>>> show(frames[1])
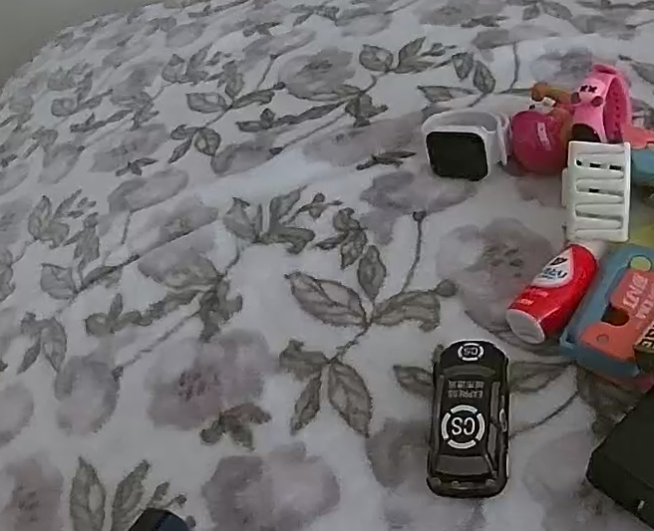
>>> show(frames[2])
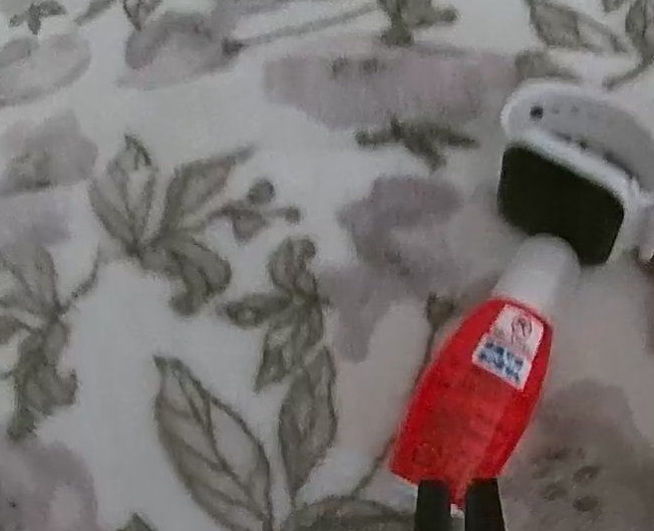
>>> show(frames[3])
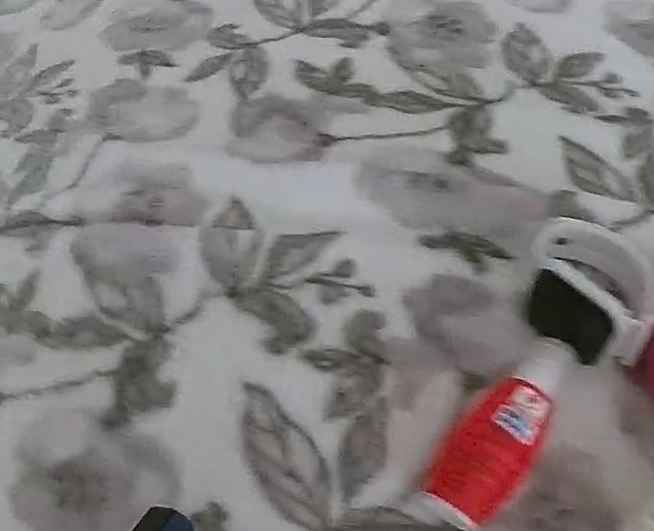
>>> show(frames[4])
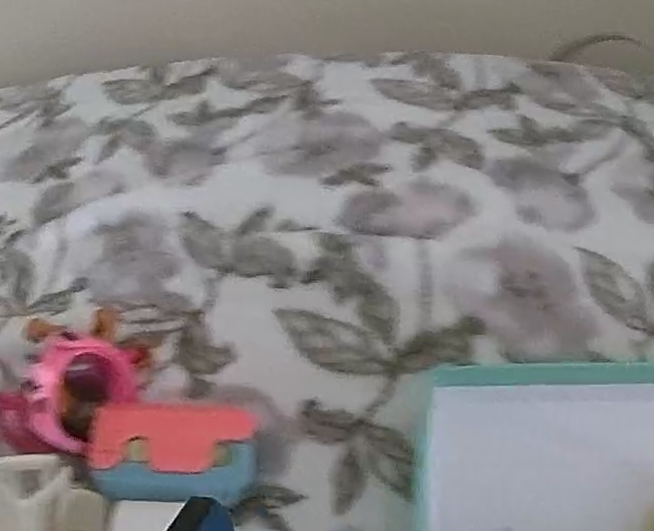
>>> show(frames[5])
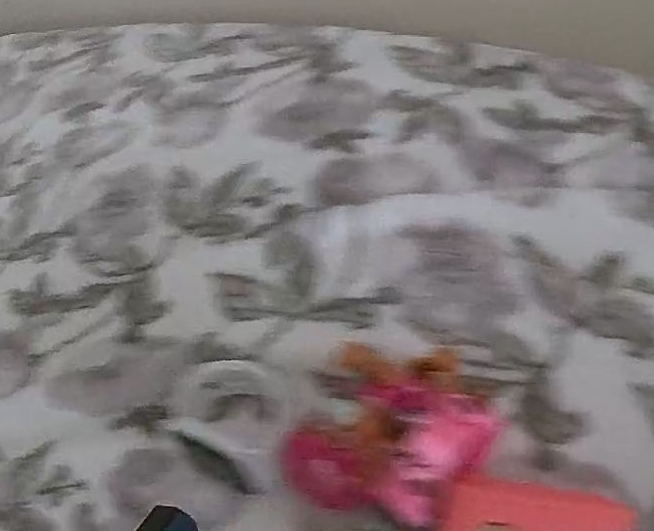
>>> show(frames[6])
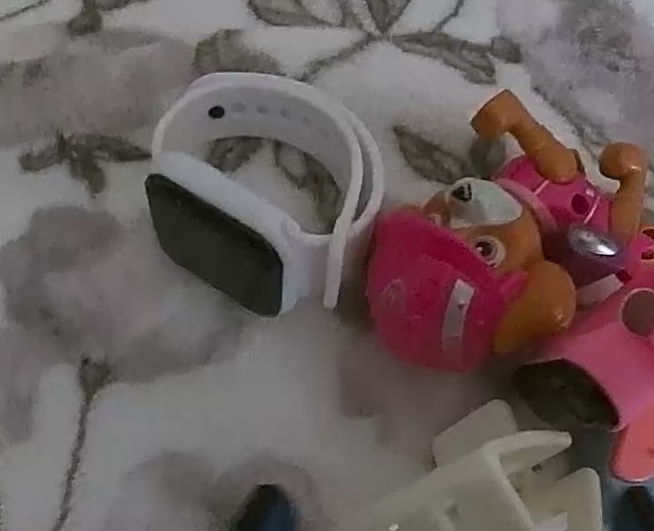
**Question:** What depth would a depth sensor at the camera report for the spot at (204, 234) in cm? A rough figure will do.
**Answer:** 13 cm

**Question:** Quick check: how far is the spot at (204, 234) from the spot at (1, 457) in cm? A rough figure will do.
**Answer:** 7 cm

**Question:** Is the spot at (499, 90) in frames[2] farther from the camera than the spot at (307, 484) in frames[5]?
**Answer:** No

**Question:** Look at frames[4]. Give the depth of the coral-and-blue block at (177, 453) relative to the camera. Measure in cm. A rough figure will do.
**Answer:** 24 cm

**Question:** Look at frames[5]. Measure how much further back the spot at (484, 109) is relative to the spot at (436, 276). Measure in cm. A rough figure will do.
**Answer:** 6 cm

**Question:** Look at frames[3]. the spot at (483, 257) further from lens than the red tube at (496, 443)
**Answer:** Yes

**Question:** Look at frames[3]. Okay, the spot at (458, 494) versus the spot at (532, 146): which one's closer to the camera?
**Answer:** The spot at (458, 494)

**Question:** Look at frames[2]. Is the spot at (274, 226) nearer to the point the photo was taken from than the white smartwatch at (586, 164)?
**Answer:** No

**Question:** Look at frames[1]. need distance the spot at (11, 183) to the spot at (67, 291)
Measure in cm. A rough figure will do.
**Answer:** 21 cm

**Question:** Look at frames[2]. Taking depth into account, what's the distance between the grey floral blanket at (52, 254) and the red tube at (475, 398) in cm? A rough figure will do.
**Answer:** 15 cm

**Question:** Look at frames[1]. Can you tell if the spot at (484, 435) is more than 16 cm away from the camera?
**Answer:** Yes

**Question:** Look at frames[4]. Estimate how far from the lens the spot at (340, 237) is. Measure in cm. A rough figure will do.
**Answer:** 31 cm

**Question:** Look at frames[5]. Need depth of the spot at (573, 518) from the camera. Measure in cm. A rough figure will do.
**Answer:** 19 cm

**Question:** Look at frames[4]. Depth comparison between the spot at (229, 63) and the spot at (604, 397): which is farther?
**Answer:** The spot at (229, 63)

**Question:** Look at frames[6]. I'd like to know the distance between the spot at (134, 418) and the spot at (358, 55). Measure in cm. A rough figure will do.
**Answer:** 11 cm

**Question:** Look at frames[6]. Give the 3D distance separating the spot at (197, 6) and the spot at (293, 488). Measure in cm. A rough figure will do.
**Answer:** 14 cm

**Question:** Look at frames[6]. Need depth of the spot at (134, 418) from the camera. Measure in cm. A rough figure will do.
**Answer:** 13 cm

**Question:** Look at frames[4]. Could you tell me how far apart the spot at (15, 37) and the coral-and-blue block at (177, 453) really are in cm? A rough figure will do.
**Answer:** 43 cm

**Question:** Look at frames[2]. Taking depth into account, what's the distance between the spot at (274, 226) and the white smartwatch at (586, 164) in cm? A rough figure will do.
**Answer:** 9 cm

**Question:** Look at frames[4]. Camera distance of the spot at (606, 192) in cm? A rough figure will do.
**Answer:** 32 cm

